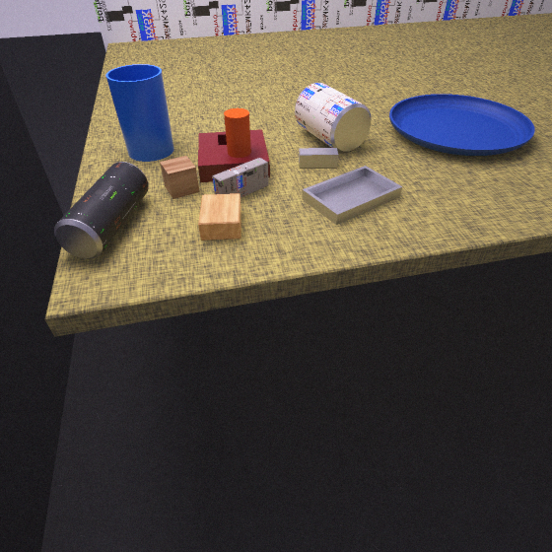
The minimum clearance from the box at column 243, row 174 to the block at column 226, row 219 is 1 cm.
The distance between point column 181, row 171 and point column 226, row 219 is 11 cm.
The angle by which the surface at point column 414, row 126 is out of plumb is 90°.
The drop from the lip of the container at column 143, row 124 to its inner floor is 11 cm.
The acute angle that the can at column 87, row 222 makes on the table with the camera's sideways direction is 80°.
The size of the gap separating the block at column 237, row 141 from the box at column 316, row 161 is 4 cm.
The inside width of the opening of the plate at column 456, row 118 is 22 cm.
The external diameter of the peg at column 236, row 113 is 3 cm.
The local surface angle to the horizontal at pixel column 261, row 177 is 90°.
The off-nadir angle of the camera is 48°.
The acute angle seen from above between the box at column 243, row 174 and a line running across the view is 40°.
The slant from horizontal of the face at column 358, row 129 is 90°.
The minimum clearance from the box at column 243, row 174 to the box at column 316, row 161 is 6 cm.
